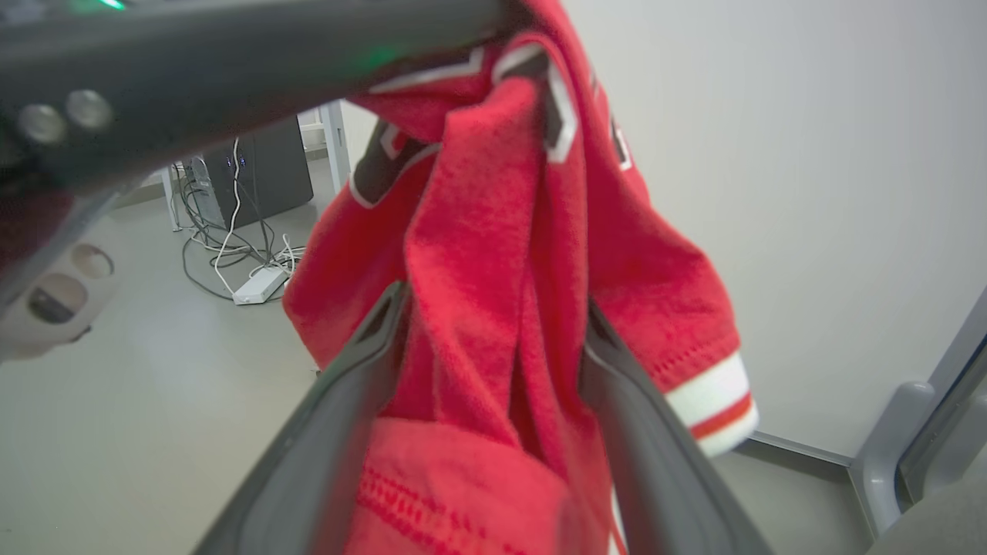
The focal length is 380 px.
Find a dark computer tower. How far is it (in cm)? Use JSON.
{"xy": [275, 183], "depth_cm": 182.9}
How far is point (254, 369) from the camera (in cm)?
85.3
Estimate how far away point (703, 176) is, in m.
0.485
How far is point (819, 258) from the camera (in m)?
0.462
